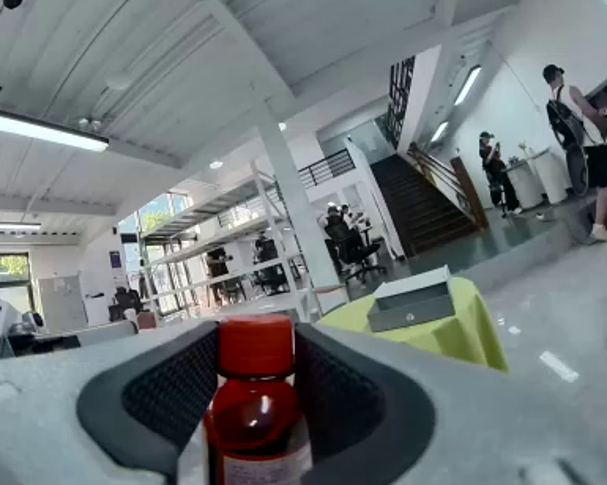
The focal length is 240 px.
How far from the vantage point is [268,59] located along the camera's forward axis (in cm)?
189.2

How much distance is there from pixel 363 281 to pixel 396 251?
3.631 ft

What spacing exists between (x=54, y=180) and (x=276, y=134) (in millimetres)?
3107

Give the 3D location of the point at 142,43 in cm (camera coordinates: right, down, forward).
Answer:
(-117.5, -149.9, 115.5)

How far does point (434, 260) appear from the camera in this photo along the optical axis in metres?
3.060

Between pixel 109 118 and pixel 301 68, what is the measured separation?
7.032 feet

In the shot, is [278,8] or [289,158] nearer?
[278,8]

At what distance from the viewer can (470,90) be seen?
11.289ft

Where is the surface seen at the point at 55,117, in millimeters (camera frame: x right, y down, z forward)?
(-2286, -1114, 1295)

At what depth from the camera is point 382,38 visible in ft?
6.789

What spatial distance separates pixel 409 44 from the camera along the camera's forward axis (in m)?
2.043

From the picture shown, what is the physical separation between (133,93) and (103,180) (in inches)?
71.28

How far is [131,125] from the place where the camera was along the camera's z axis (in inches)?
77.05

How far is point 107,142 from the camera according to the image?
164.4 cm

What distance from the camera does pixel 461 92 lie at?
3212mm

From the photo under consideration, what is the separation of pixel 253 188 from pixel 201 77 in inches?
49.19

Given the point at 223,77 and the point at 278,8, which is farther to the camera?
the point at 223,77

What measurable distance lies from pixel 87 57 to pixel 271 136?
6.622ft

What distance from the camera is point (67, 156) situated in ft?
6.017

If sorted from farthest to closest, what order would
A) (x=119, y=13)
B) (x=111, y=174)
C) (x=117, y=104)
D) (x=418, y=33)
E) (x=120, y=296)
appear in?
(x=120, y=296) → (x=111, y=174) → (x=418, y=33) → (x=117, y=104) → (x=119, y=13)

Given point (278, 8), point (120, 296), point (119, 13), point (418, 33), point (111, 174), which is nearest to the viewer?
point (119, 13)

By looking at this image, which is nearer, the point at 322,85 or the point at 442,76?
the point at 322,85

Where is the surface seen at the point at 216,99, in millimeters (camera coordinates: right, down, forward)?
(-912, -1550, 2180)
